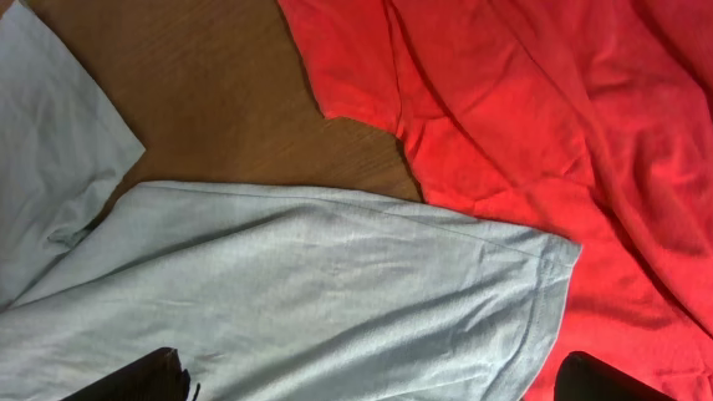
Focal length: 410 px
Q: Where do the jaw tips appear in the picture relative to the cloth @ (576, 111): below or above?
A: Below
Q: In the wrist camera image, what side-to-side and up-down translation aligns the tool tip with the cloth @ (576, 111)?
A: Right by 14.6 cm, then up by 2.5 cm
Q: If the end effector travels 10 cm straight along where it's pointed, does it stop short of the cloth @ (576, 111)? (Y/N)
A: Y
